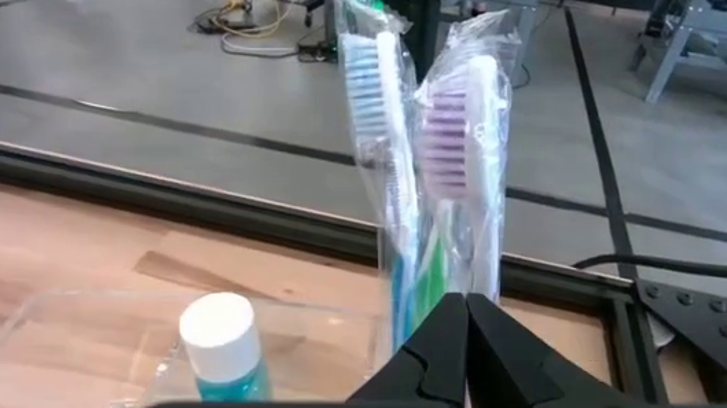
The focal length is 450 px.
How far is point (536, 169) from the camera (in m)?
2.13
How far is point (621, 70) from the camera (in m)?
3.35
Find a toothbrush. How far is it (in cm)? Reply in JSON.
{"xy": [368, 54], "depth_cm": 13.1}
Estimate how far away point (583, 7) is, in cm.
463.9
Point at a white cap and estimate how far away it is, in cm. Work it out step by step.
Location: (219, 331)
Edges: (211, 294), (228, 381)
Span in the image = sqrt((228 - 211)^2 + (381 - 294)^2) = 89 px
True span: about 2.9 cm
Distance from the camera = focal length * true span / span in the image = 450 * 2.9 / 89 = 14.7 cm
